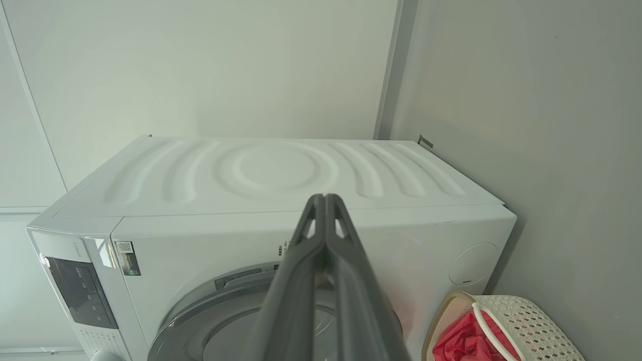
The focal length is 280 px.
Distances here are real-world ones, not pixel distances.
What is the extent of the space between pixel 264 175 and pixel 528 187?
0.347 m

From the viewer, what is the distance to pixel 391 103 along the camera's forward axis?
2.220 ft

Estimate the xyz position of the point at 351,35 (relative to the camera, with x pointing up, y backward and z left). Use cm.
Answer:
(31.5, -59.7, -6.4)

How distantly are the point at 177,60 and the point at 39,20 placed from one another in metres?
0.246

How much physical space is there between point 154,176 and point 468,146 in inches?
18.66

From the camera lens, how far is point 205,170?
38.9cm

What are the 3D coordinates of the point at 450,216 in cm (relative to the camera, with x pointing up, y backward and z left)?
(-4.4, -34.4, -15.7)

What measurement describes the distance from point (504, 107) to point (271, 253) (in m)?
0.369

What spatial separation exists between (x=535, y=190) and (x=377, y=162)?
0.692 ft

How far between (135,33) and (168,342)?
54.1cm

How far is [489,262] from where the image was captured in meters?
0.385

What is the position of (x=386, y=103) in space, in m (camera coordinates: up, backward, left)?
(0.189, -0.687, -0.159)

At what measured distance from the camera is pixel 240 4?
52.6 cm

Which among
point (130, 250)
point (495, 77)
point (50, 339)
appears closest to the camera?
point (130, 250)

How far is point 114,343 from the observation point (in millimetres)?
333

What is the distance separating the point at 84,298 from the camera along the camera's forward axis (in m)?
0.296

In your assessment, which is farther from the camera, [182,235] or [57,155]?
[57,155]

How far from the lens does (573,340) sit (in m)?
0.305

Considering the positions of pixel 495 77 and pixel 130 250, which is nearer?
pixel 130 250

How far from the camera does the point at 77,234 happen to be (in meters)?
0.260

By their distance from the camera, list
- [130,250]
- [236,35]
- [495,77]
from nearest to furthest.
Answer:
[130,250], [495,77], [236,35]

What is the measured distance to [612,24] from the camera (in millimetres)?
258

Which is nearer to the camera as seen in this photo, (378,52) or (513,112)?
(513,112)
